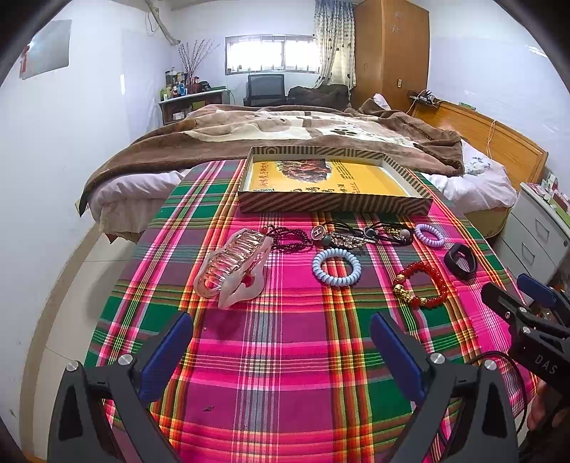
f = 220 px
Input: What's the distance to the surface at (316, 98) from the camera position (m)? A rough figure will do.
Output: about 1.90 m
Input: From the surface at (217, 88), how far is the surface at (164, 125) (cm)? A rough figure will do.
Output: about 75 cm
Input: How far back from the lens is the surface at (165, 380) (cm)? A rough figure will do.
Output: about 7 cm
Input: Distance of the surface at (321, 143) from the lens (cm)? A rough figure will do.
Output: about 76 cm
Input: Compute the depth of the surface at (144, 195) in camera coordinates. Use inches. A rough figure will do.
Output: about 20 in
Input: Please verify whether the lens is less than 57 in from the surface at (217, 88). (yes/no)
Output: no
